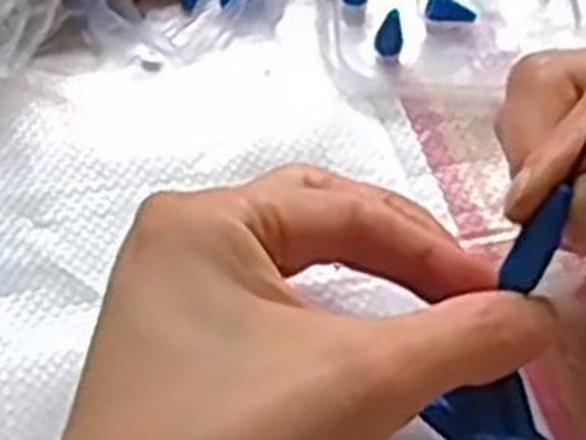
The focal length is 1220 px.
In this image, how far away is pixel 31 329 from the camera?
1.063 ft

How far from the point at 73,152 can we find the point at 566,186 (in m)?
0.15

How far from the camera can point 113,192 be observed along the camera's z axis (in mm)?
353

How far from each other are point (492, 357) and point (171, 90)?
155 mm

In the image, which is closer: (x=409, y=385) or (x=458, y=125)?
(x=409, y=385)

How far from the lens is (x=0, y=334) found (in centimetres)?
32.2

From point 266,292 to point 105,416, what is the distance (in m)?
0.04

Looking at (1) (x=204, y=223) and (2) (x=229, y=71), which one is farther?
(2) (x=229, y=71)

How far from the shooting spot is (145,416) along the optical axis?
0.24 meters

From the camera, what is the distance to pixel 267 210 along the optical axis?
0.27m

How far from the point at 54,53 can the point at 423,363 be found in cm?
18.3

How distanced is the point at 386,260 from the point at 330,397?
58 millimetres

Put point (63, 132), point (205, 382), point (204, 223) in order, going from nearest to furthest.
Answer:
point (205, 382) → point (204, 223) → point (63, 132)

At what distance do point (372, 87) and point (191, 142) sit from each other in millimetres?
62

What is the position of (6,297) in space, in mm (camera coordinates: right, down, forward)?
(-78, 21, 328)

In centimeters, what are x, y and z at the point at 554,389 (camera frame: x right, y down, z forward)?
(7.0, 4.5, 33.4)

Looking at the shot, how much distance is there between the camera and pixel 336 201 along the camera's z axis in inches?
11.24

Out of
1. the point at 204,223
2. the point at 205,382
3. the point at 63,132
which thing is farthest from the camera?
the point at 63,132

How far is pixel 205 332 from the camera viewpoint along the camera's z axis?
250 mm

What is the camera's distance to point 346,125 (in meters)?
0.38

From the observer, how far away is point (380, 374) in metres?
0.25

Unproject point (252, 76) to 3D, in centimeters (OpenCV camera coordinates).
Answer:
(-1.3, -4.6, 38.5)
